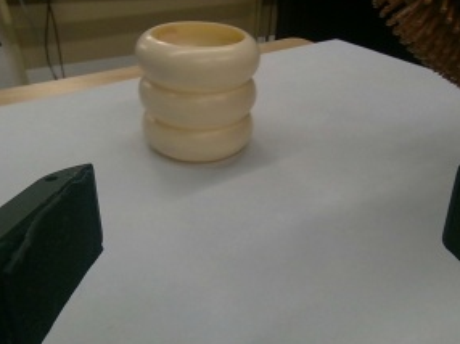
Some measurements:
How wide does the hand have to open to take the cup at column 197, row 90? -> Roughly 0.097 m
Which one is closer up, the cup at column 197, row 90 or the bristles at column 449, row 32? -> The bristles
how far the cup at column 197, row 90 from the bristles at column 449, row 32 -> Roughly 0.167 m
